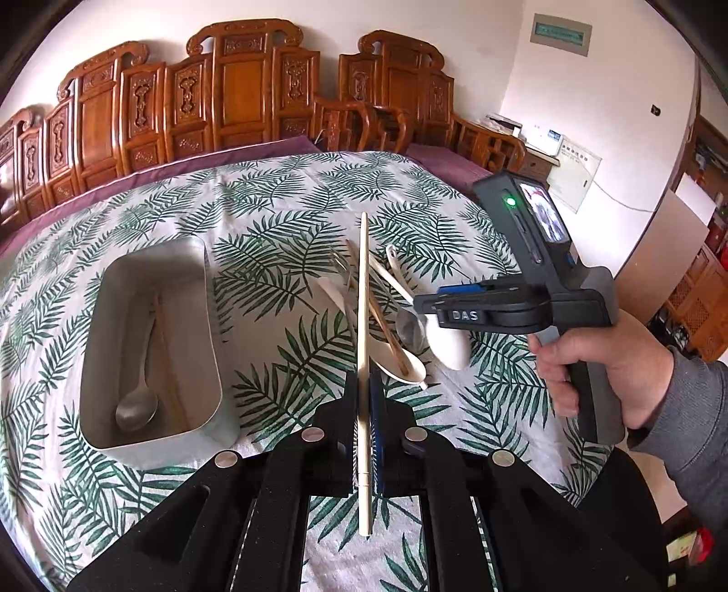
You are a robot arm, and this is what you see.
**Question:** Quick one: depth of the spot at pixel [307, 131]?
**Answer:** 107.6 cm.

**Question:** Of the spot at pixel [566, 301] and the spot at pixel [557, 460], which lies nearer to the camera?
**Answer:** The spot at pixel [566, 301].

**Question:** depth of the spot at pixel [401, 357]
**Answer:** 23.6 cm.

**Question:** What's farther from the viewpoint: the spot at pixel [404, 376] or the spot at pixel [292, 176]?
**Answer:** The spot at pixel [292, 176].

